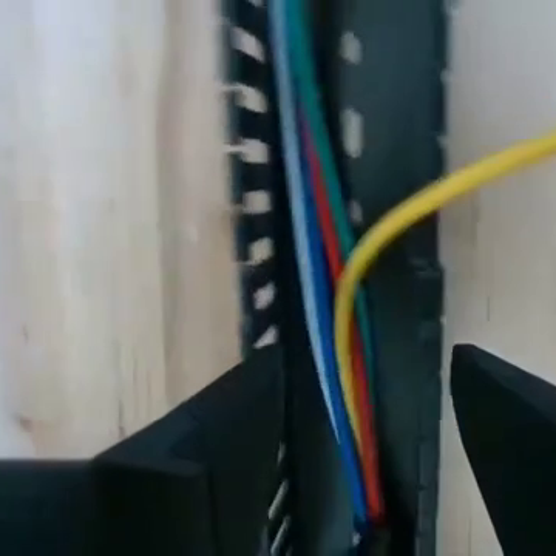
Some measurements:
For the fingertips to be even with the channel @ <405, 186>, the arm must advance 2.0 in.
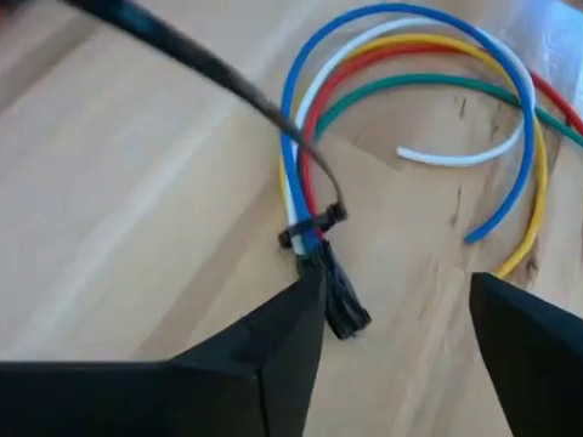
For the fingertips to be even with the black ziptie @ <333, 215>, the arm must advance 2.5 in.
